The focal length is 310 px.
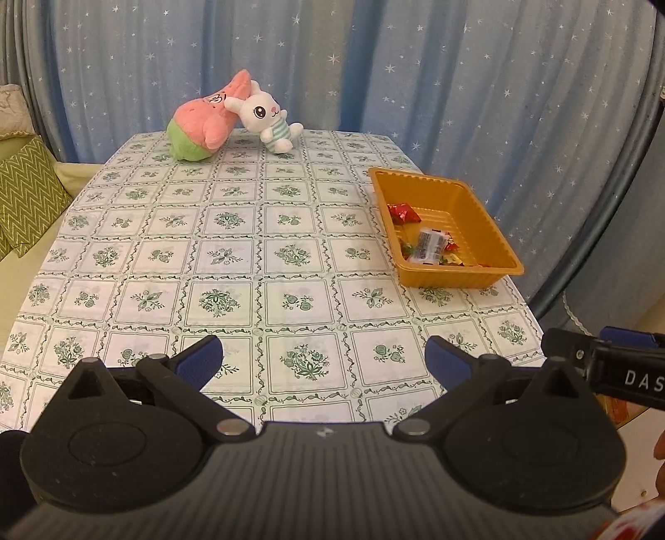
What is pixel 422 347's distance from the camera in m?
0.362

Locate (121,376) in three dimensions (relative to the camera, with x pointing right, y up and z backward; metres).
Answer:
(-0.065, -0.037, -0.080)

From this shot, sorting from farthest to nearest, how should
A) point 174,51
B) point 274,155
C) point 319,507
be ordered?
1. point 174,51
2. point 274,155
3. point 319,507

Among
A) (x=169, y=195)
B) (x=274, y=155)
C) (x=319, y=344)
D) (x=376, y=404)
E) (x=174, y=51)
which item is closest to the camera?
(x=376, y=404)

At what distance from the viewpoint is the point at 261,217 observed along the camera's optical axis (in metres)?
0.512

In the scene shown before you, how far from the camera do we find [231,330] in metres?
0.349

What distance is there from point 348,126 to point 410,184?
478mm

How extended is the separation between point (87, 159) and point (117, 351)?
1.272m

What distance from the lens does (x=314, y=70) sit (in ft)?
2.507

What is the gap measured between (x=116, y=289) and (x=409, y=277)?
0.408 metres

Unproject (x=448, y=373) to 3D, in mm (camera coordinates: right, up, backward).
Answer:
(50, -44, -112)

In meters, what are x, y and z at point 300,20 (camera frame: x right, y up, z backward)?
(-0.070, 0.714, -0.710)

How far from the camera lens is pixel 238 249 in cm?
45.1

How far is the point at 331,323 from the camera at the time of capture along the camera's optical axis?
0.375 meters

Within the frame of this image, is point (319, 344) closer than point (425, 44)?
Yes

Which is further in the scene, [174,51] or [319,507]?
[174,51]

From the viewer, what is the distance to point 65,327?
0.978ft

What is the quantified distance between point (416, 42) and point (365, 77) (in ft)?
0.664

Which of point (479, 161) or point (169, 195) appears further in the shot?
point (479, 161)

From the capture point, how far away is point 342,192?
0.599 meters

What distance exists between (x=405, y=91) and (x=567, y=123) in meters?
0.656

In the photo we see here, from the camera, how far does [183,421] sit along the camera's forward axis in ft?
0.190

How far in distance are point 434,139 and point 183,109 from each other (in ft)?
2.569
